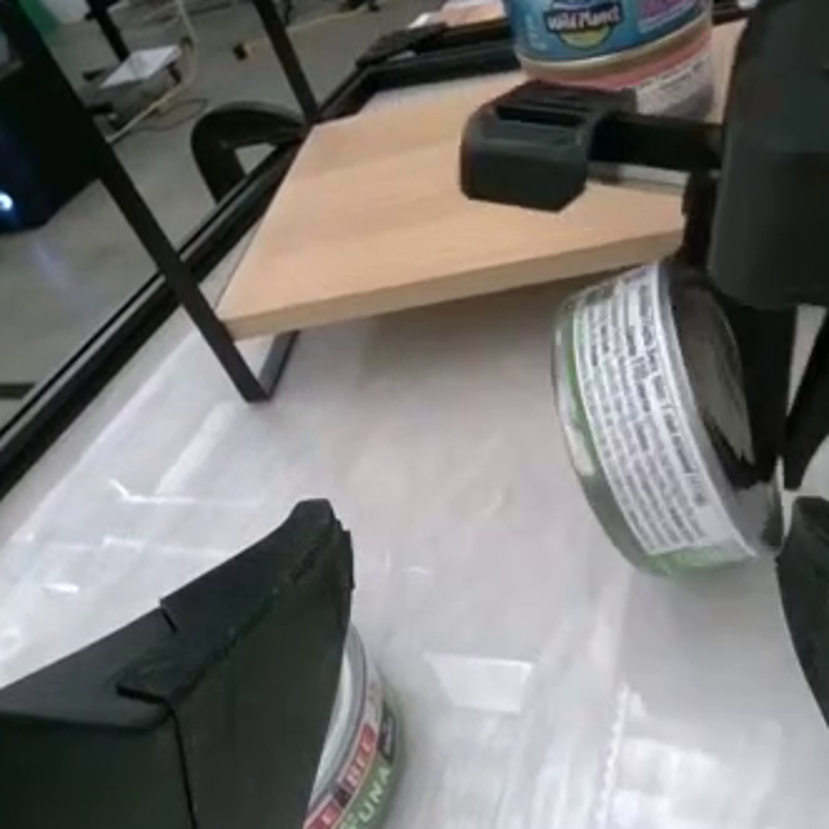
Q1. What is the depth value of the round metal salmon tin at (x=644, y=349)? Give it in inches.
A1. about 7.1 inches

Q2. Which side of the fingers is the green-labelled tuna tin at (x=356, y=780) on, and how far over? Give it in inches.
A2. 1.7 inches left

Q3. Please say whether the round metal salmon tin at (x=644, y=349) lies to the right of the robot's hand. Yes or no?
A3. yes

Q4. Along the tool's pointing axis, how far past the tip is the green-labelled tuna tin at (x=356, y=780)? Give it in inches.
A4. about 2.4 inches

Q5. As seen by the hand camera, should the hand move up or down to line up on the green-labelled tuna tin at (x=356, y=780)?
A5. down

